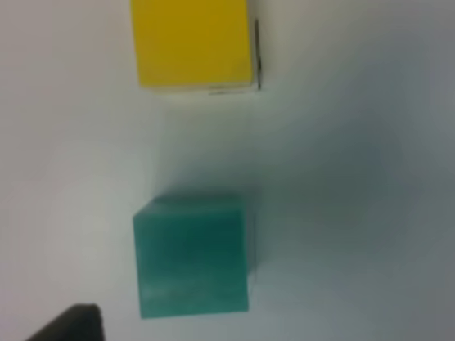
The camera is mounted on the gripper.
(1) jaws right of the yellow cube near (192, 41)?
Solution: Yes
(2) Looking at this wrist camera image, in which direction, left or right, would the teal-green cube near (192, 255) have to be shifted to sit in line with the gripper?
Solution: Right
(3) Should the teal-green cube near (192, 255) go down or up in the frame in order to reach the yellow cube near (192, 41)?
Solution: Up
